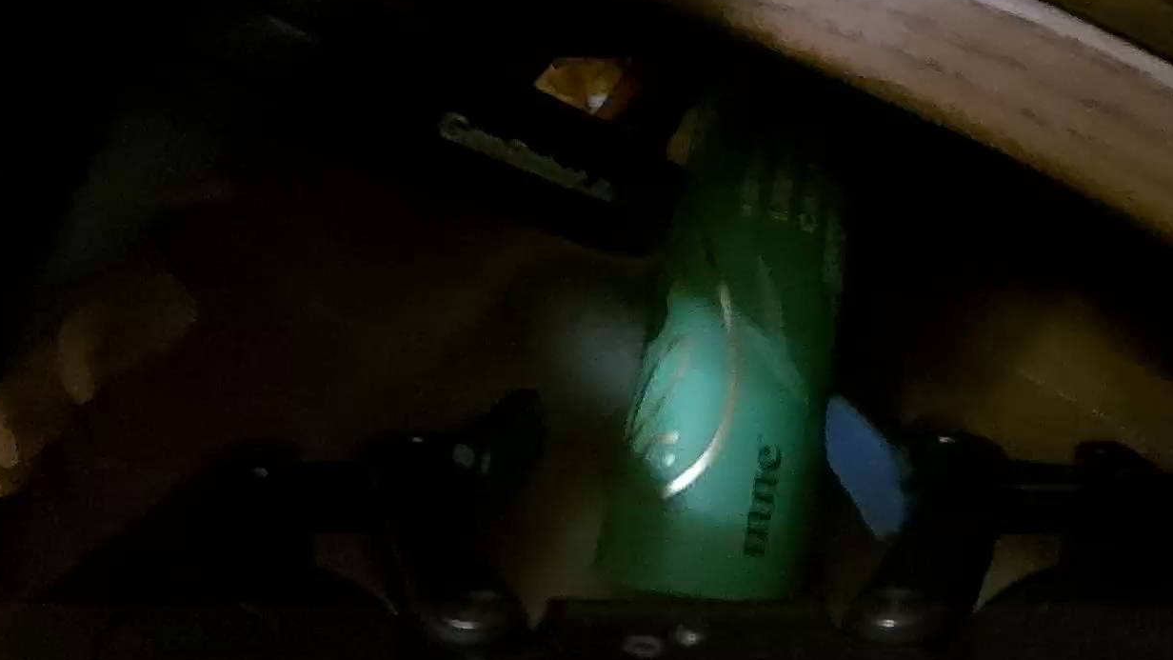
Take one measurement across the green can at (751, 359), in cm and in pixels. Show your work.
Actual span ≈ 3.6 cm
Endpoints: (648, 339), (831, 375)
Span in pixels = √((831 − 648)² + (375 − 339)²) = 187 px
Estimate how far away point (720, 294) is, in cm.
13.5
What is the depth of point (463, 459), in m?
0.096
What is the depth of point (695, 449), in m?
0.119
